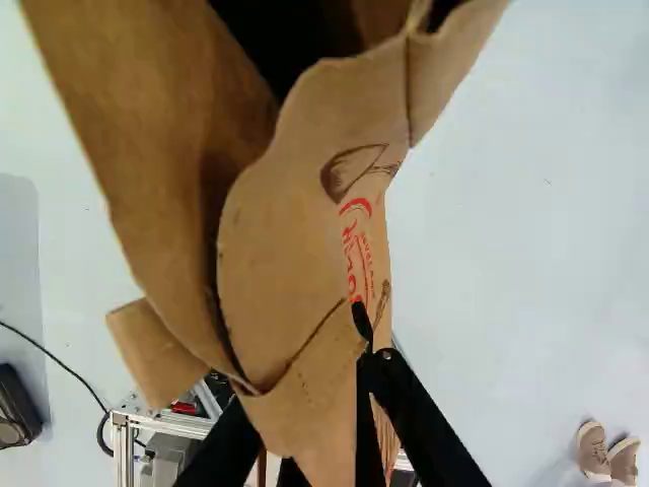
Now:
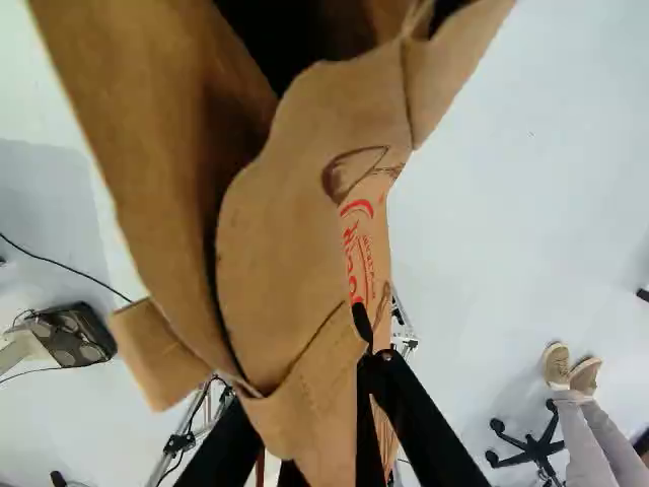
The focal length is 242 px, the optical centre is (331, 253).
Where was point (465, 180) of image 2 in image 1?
[480, 230]
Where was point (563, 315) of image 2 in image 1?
[595, 387]
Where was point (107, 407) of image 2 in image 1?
out of view
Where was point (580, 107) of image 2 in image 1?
[594, 157]
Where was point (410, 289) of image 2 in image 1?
[419, 358]
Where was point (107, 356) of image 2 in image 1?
[27, 439]
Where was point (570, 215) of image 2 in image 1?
[594, 271]
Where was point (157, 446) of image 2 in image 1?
out of view
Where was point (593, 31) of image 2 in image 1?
[601, 84]
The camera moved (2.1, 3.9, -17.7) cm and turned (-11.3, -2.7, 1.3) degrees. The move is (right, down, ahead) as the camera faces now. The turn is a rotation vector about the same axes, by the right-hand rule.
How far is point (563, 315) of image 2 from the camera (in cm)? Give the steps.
Match in image 1: (595, 387)
Lens distortion: too large to triangulate
Depth ≈ 125.6 cm
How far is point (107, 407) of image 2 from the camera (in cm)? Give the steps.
Match in image 1: out of view, so can't triangulate
Depth ≈ 157.8 cm
